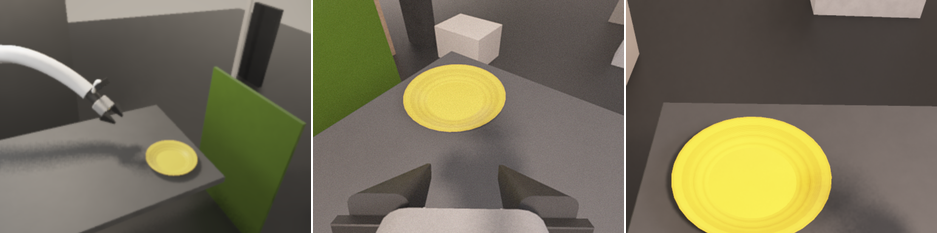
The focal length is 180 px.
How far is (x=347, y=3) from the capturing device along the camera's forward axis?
0.586 meters

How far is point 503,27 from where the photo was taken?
238.5cm

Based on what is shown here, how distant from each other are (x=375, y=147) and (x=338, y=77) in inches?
19.79

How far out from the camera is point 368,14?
65.1 cm

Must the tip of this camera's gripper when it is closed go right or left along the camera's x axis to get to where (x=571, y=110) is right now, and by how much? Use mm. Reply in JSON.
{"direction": "right", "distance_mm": 216}

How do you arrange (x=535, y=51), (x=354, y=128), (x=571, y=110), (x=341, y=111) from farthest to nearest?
(x=535, y=51), (x=341, y=111), (x=571, y=110), (x=354, y=128)

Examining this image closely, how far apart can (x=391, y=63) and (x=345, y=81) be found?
20.0 cm

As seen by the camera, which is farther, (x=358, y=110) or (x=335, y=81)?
(x=335, y=81)

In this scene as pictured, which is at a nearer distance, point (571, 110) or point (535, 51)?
point (571, 110)

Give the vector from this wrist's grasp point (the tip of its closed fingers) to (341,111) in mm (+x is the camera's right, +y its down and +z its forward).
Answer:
(-503, -64, 585)

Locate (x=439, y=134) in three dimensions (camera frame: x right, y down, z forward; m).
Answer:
(-0.055, 0.033, 0.338)

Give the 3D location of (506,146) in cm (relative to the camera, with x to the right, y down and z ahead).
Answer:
(6.6, 5.3, 31.9)

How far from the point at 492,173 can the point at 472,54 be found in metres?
1.451

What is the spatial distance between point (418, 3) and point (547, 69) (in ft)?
4.420

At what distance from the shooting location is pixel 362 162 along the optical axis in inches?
11.78

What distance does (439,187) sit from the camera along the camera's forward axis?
0.889 ft

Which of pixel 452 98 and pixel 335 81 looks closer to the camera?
pixel 452 98

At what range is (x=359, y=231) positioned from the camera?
0.082m

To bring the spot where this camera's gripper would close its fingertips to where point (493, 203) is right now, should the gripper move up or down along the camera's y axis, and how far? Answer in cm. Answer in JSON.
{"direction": "down", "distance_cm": 8.0}

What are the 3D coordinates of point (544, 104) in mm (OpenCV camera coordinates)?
(164, -27, 391)

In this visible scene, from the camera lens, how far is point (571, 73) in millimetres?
1683

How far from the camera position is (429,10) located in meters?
1.800

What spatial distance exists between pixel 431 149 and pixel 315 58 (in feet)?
1.828

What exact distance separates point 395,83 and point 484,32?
99.4cm

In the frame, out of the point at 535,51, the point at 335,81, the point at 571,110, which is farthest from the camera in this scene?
the point at 535,51

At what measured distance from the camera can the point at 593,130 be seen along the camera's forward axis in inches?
13.45

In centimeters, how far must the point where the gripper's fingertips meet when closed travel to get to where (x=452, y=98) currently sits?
27.5
